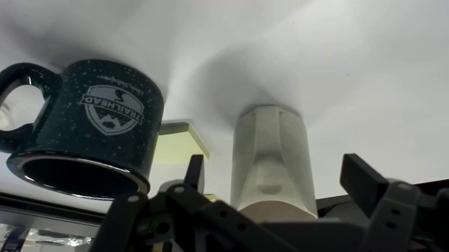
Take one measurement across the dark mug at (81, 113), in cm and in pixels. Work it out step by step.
Physical span ≈ 12.4 cm
Opposite edges: (81, 60), (81, 197)
Span in pixels = 197 - 60 = 137 px
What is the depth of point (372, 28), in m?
0.178
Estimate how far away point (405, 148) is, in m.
0.324
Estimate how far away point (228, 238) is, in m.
0.080
